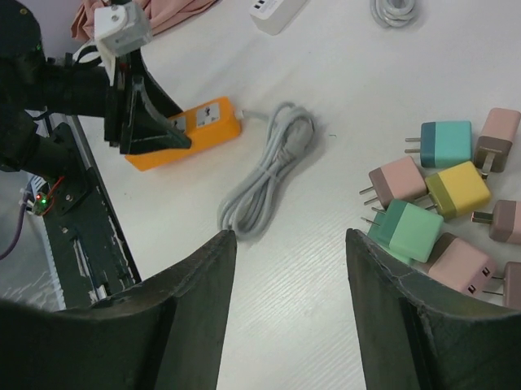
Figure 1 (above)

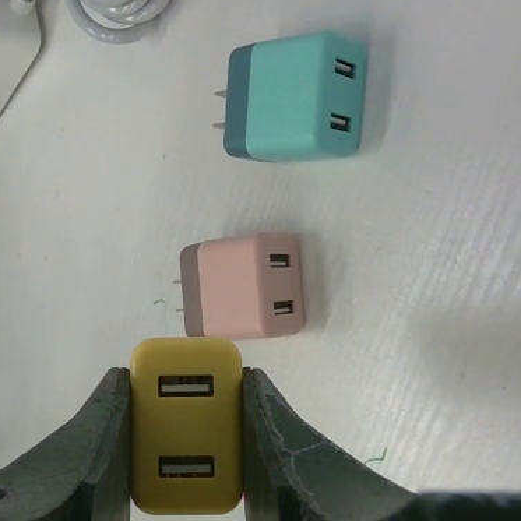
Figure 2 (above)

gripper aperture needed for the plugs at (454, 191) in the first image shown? 1.8 in
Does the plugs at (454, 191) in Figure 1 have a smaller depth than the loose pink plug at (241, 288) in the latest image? nope
